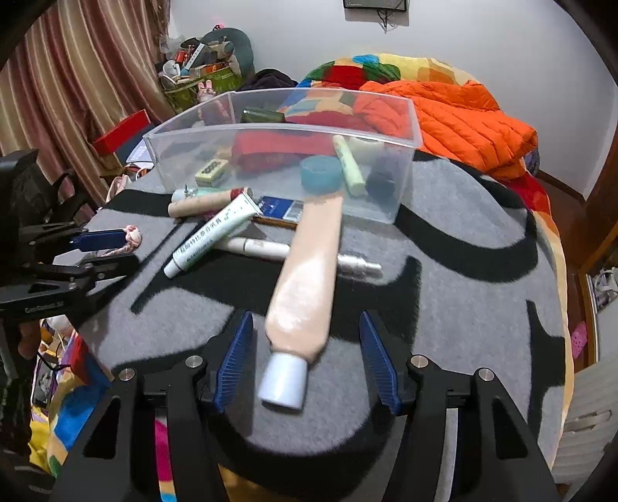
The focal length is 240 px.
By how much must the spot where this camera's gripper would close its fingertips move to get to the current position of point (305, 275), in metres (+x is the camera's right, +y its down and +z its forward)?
(0.000, -0.026, 0.001)

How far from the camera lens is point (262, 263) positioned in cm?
16.1

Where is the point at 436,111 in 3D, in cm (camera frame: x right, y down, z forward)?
(29.1, -31.8, 39.4)

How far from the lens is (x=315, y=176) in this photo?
171mm

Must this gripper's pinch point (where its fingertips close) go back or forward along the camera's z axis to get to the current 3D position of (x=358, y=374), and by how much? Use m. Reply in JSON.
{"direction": "back", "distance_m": 0.020}

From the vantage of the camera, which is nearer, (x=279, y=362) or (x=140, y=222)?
(x=279, y=362)

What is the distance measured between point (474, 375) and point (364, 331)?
0.057 m

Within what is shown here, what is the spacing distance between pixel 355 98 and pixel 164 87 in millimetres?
2003

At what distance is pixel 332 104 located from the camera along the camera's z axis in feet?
0.824

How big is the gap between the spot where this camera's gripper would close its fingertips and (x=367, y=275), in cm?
5.2

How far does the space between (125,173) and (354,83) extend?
3.235 ft

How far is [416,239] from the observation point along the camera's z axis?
168 millimetres

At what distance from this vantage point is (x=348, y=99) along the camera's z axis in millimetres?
240

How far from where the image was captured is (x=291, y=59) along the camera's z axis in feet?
4.351

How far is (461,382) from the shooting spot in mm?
63

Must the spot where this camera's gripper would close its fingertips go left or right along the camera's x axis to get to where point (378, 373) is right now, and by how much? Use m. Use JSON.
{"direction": "right", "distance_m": 0.028}

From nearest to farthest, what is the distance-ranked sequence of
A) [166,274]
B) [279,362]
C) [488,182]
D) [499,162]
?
[279,362] → [166,274] → [488,182] → [499,162]

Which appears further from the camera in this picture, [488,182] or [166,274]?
[488,182]

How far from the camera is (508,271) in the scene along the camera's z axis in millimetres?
141

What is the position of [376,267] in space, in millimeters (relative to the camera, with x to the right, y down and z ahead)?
(46, 7, 146)

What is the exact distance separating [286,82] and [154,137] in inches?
39.04

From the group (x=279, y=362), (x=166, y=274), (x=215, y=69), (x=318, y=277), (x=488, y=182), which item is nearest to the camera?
(x=279, y=362)

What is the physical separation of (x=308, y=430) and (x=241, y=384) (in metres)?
0.042

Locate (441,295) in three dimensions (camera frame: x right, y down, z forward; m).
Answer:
(0.091, 0.026, 0.137)

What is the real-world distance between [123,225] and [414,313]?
29.0 centimetres

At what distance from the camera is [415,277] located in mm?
148

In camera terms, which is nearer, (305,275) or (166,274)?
(305,275)
